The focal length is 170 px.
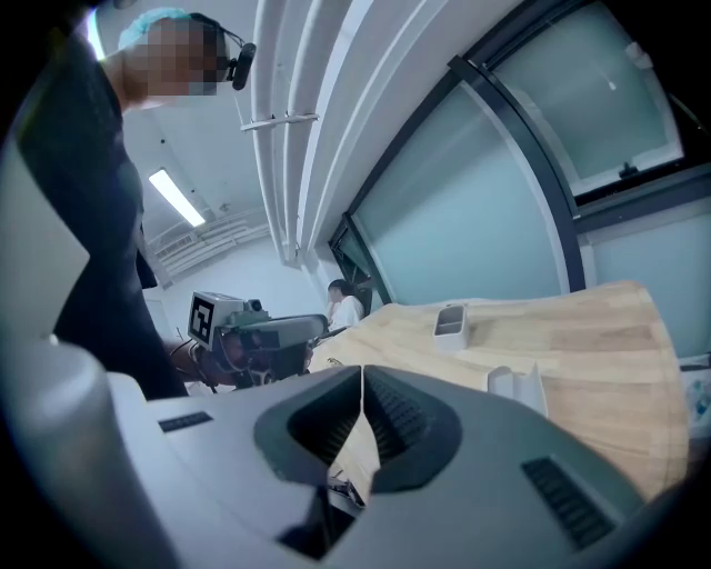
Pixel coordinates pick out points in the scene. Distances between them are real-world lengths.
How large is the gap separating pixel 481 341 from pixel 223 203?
332.9 centimetres

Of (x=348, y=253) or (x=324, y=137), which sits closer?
(x=324, y=137)

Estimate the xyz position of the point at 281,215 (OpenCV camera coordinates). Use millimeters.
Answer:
(-931, -755, 1766)

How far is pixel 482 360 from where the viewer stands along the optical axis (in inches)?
13.26

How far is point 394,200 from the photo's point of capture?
50.81 inches

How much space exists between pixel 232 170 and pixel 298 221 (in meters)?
1.341

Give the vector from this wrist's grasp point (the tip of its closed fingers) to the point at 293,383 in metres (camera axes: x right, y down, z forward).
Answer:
(-0.029, 0.002, -0.030)

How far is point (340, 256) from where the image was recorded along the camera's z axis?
275.0 centimetres

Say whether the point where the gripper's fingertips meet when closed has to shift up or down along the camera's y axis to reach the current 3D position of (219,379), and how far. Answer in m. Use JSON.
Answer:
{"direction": "down", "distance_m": 0.078}

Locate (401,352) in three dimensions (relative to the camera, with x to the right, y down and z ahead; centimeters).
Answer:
(14.4, 26.4, 56.6)

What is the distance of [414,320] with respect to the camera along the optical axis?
2.575ft

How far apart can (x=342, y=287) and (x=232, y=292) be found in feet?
7.738

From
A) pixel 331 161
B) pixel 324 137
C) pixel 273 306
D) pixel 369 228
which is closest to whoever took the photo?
pixel 324 137

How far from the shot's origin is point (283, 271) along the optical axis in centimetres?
317.9

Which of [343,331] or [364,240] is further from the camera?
[364,240]

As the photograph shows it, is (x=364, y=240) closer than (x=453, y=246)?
No

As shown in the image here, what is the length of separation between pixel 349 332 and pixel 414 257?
2.730 ft

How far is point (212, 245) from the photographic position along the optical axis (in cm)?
245.9

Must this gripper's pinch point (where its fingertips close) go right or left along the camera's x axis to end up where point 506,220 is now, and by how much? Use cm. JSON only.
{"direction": "right", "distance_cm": 75.5}

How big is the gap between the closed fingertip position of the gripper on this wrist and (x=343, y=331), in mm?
1080

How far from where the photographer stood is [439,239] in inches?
43.52

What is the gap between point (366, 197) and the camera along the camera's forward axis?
1.584m

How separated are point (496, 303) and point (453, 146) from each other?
2.812 ft

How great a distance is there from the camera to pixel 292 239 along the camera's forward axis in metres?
2.392

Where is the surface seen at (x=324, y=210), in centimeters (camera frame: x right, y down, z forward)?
(-38.9, -73.6, 167.8)

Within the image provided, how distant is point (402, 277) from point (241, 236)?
3.008m

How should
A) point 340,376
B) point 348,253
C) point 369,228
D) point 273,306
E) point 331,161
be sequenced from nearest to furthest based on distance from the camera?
1. point 340,376
2. point 331,161
3. point 369,228
4. point 348,253
5. point 273,306
